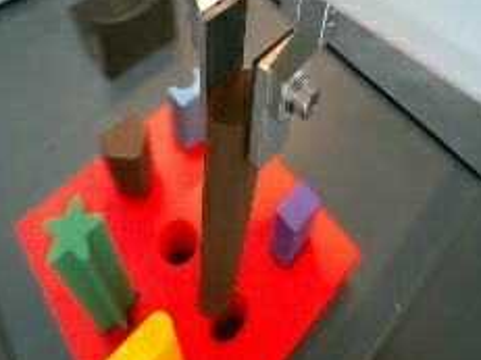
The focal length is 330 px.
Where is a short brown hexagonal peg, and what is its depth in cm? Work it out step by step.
Position in the image: (125, 146)
Edge pixels: (111, 168), (149, 151)
Apparent size = √((149 − 111)² + (168 − 151)²) = 42 px
Actual size ≈ 3.5 cm
Depth = focal length × actual size ÷ apparent size = 330 × 3.5 ÷ 42 = 27.5 cm
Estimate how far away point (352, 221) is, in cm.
36.6
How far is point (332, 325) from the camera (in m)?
0.32
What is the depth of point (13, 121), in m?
0.43
